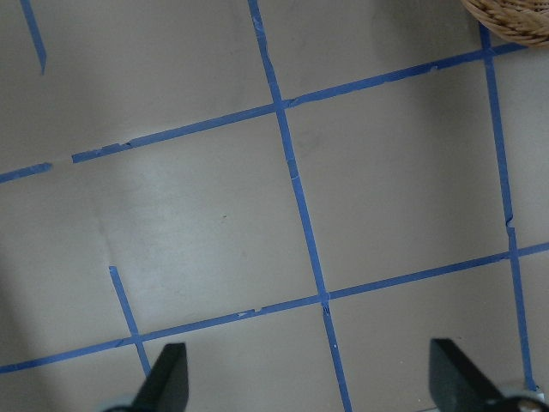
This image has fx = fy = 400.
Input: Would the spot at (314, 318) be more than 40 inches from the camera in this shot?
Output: no
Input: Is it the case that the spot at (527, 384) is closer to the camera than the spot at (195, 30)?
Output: no
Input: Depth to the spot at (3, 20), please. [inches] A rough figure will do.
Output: 17
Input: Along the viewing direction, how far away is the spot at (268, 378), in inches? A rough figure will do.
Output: 21
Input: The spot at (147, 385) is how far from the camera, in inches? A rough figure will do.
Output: 5
